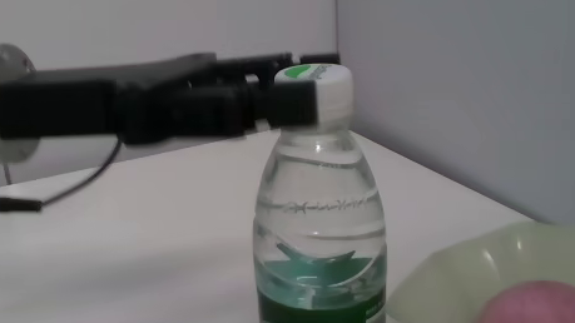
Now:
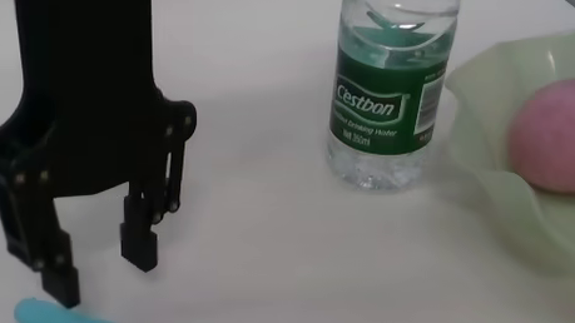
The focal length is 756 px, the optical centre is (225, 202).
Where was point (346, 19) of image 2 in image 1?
[260, 259]
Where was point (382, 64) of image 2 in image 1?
[314, 305]
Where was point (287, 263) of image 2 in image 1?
out of view
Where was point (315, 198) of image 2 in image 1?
out of view
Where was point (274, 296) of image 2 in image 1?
out of view
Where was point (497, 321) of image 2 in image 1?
out of view
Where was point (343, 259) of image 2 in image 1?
out of view
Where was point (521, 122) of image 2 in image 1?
out of view
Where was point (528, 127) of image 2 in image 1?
out of view
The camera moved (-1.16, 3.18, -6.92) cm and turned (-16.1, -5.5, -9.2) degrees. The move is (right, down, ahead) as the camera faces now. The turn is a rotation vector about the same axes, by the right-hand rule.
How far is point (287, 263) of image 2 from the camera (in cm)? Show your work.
Match in image 1: out of view, so can't triangulate
Estimated depth ≈ 39.9 cm
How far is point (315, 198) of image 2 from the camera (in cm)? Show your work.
Match in image 1: out of view, so can't triangulate
Estimated depth ≈ 44.1 cm
